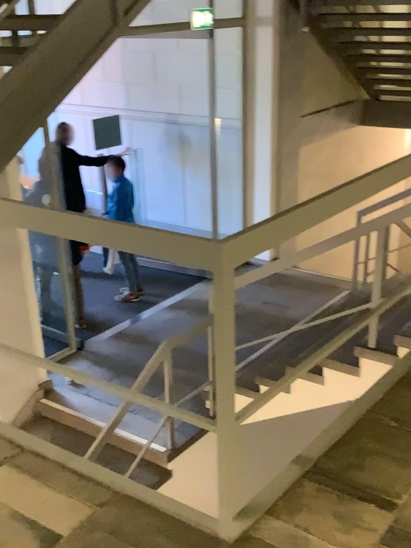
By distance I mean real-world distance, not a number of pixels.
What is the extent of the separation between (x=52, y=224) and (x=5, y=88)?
1.83 m

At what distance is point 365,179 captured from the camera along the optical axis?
2.55 m

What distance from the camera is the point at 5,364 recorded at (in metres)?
2.64

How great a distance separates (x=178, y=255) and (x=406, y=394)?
4.38ft

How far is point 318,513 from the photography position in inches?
86.0

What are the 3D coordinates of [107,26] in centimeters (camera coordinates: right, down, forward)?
(-56, -142, 427)

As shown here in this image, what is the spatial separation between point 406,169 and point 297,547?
1453 millimetres

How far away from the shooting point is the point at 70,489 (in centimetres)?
232

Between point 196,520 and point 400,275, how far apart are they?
1.40 m

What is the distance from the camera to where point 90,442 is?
8.01 ft

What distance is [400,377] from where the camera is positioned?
2.95 m

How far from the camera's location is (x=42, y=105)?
3.93 metres

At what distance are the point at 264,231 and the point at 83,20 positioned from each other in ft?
8.85

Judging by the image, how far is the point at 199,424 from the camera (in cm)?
219

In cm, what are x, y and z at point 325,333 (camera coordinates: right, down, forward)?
(45, 22, 268)

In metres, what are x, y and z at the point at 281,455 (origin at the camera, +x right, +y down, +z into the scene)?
(0.25, 0.61, 2.40)

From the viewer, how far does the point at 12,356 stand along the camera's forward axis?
264 cm
